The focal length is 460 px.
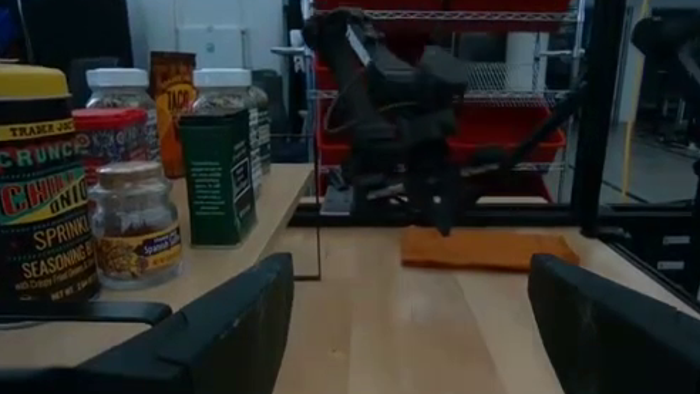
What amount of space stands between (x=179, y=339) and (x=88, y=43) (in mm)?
4824

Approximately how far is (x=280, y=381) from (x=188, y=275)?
0.584ft

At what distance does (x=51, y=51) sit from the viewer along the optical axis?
3.86 metres

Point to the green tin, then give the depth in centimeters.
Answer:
[215,169], 28.2 centimeters

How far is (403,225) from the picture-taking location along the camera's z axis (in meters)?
0.78

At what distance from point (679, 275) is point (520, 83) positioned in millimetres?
1995

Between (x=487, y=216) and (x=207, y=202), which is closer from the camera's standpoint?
(x=207, y=202)

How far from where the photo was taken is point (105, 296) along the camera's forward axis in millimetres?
235

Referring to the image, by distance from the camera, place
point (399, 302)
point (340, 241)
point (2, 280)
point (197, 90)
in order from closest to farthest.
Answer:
point (2, 280), point (197, 90), point (399, 302), point (340, 241)

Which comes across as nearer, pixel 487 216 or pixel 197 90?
pixel 197 90

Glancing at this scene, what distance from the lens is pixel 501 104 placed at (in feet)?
7.45

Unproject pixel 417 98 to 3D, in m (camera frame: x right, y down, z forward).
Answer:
(0.086, -0.124, 0.580)

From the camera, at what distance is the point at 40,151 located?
0.20 metres

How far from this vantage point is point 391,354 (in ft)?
1.41

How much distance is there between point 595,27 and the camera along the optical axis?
67.9 centimetres

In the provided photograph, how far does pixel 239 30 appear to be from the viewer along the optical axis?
4.54m

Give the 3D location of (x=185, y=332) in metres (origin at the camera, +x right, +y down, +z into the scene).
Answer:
(-0.024, 0.020, 0.069)

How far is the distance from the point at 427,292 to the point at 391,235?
0.20 m
